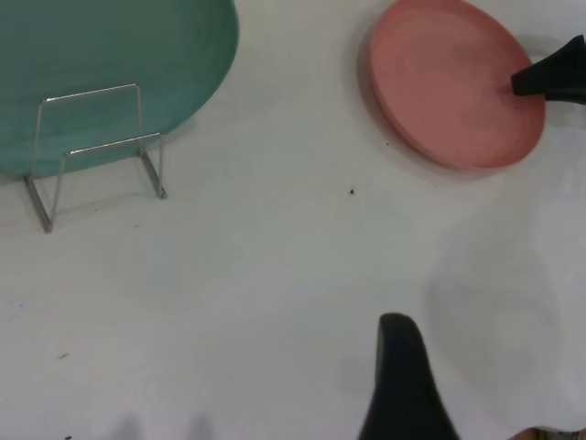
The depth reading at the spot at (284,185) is 47.2 centimeters.
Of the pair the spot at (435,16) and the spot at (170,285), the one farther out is the spot at (435,16).
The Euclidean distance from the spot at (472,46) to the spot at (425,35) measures 5.5 centimeters.
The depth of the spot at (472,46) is 59.3 centimeters.
